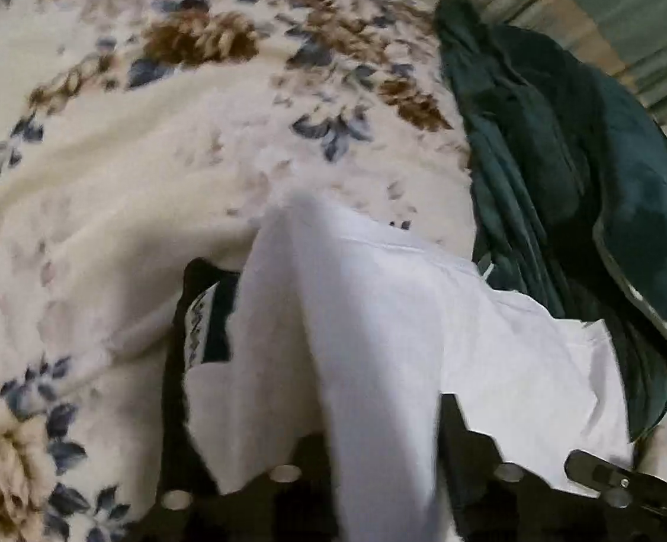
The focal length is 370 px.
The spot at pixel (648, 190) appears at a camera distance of 34 centimeters.
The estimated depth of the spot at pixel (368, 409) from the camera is 8 centimeters.
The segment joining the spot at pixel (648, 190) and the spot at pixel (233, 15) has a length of 59 centimeters.
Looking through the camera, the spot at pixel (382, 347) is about 9 centimeters away.
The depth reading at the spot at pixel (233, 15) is 36 centimeters.
